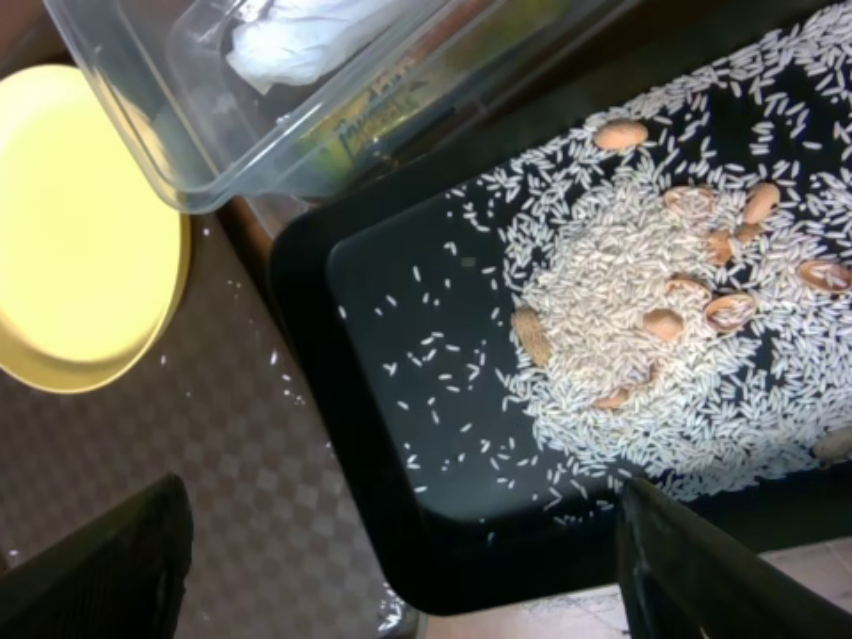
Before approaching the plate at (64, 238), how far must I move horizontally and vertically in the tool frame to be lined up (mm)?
202 millimetres to the left / 29 millimetres down
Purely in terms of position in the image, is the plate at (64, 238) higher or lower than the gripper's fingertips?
higher
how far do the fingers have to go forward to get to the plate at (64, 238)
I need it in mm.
261 millimetres
